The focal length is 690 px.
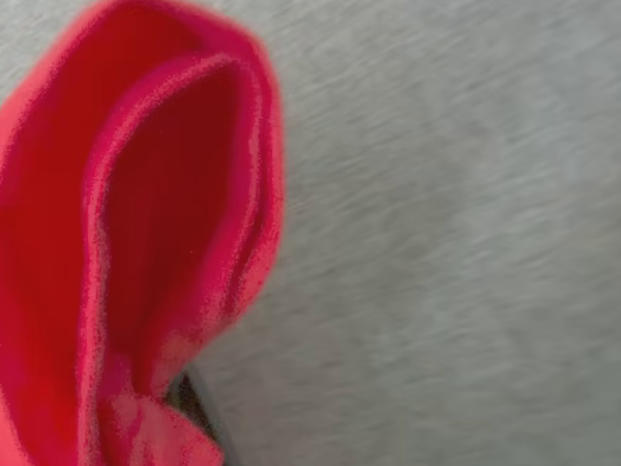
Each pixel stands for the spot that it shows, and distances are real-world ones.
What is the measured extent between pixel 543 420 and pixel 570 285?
0.094 feet

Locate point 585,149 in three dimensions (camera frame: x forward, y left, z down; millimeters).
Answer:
(161, -55, -16)

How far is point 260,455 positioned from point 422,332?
4.8 cm

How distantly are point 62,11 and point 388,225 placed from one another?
0.379 feet

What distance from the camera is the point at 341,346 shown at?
0.17 meters

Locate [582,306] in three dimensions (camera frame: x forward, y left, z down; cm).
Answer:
(15.6, -5.4, 1.6)

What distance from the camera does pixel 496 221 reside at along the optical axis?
16.2 cm

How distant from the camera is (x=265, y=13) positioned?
0.18m

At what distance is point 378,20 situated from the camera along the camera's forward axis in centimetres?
17.7

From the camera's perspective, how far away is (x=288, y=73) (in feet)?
0.59

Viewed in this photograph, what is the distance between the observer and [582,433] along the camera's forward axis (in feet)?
0.50

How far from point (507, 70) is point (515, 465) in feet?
0.28

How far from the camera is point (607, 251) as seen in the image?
156 mm

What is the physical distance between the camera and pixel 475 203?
0.539 feet

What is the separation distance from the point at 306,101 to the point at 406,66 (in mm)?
24

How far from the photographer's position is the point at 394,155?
17.0cm

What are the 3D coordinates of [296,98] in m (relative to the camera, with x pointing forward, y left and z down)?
(0.178, 0.004, -0.033)

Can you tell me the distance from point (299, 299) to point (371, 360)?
0.02 m
